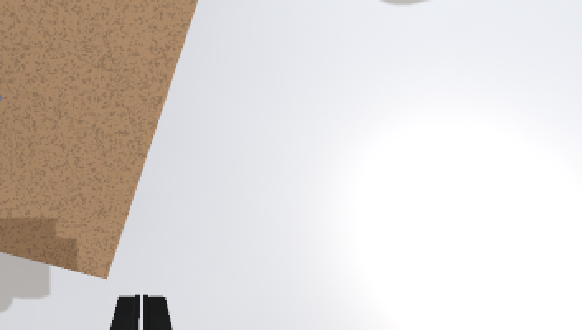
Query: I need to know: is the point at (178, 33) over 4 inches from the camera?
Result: Yes.
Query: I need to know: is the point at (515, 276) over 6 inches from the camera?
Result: Yes.
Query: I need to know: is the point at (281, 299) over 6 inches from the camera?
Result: Yes.
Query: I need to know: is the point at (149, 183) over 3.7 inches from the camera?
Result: Yes.
